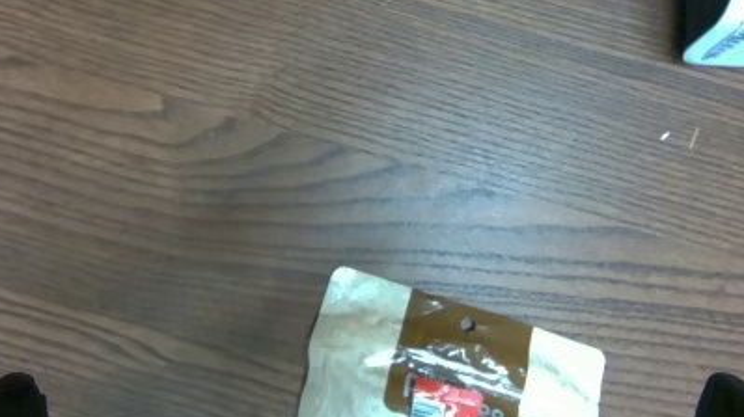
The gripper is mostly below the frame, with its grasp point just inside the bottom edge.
- fingertips to the packet near (398,336) along approach axis (centimeters): 18.1
- the packet near (398,336) sideways distance from gripper (centimeters; use signs: + is right): 1.9
